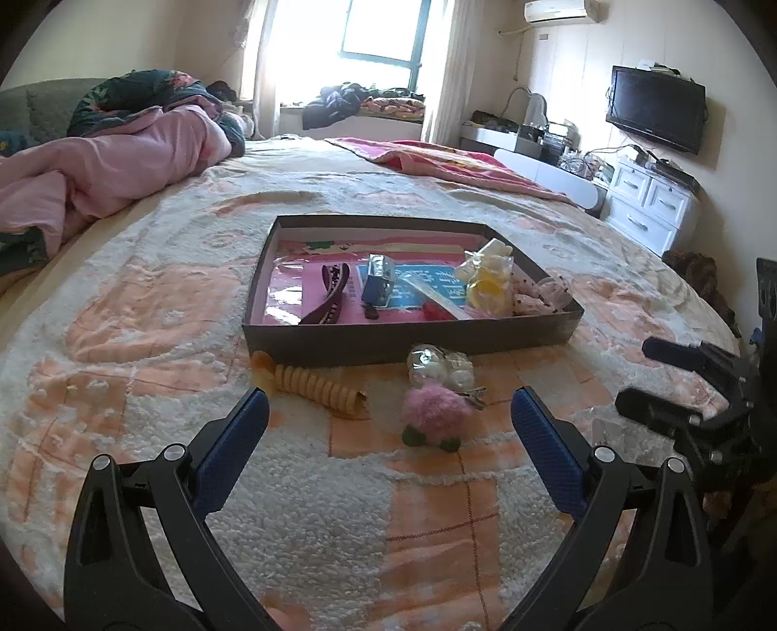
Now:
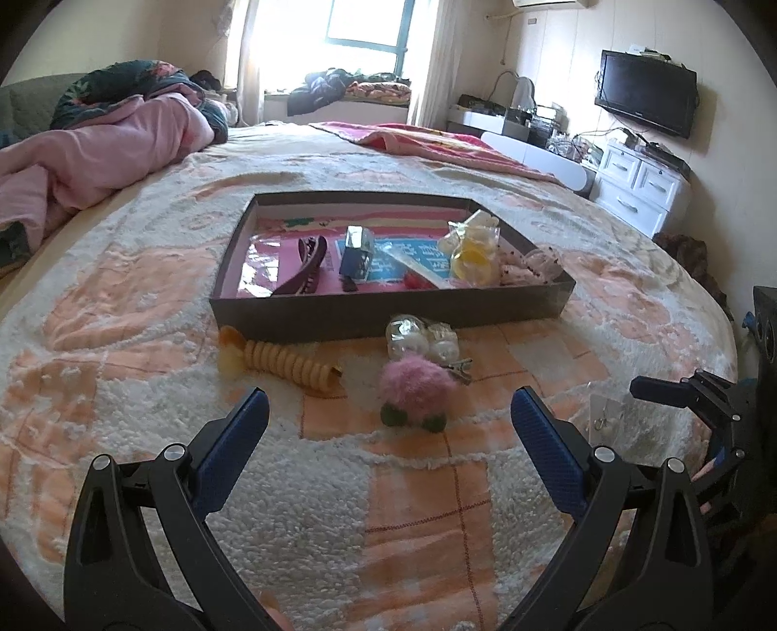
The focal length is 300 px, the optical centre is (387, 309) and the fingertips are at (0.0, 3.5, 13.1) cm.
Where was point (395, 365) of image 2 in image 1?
[416, 392]
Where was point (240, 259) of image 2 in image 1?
[265, 282]
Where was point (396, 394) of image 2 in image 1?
[418, 419]
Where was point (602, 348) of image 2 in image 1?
[607, 374]
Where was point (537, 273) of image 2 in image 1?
[548, 304]
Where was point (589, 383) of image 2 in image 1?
[592, 408]
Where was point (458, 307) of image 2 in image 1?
[473, 336]
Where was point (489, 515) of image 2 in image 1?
[497, 526]
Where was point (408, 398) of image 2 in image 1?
[428, 422]
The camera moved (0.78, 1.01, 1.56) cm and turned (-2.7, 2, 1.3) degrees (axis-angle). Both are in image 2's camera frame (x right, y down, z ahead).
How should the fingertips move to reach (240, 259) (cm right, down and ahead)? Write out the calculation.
In image 1: (265, 282)
Lens distortion: too large to triangulate
Depth by eye ≈ 24.4 cm
Right of the camera ≈ -13.2 cm
Down from the camera ≈ -4.5 cm
Offset = (right, down, depth) − fingertips = (-13.2, -4.5, 24.4) − (0.0, 3.5, 13.1) = (-13.2, -8.0, 11.3) cm
Is that point where the fingertips would close? no
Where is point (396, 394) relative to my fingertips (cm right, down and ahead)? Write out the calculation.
In image 1: (418, 419)
Lens distortion: too large to triangulate
Depth by eye ≈ 13.7 cm
Right of the camera = (x − centre x) × depth / focal length = (396 − 387) × 13.7 / 300 = 0.4 cm
Down from the camera = (y − centre y) × depth / focal length = (394 − 309) × 13.7 / 300 = 3.9 cm
Offset = (right, down, depth) − fingertips = (0.4, 3.9, 13.7) − (0.0, 3.5, 13.1) = (0.4, 0.4, 0.6) cm
Is that point where the fingertips would close? yes
